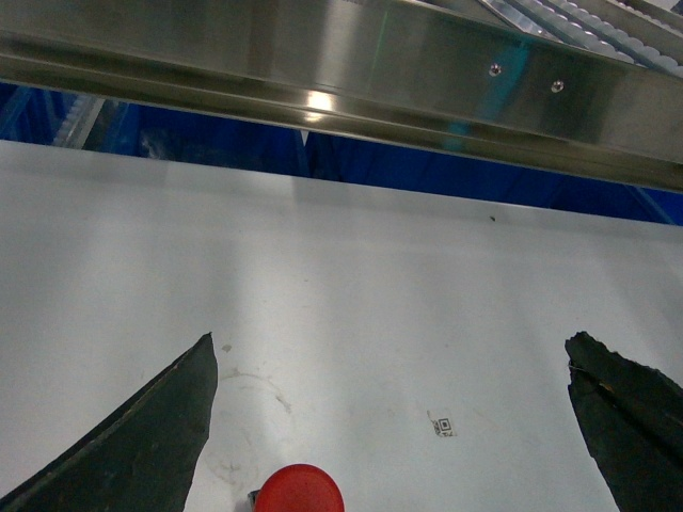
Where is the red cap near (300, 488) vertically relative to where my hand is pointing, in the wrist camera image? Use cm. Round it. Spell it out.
Ten centimetres down
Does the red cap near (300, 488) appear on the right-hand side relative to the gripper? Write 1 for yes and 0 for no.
0
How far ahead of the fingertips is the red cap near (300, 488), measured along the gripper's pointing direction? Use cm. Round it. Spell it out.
Three centimetres
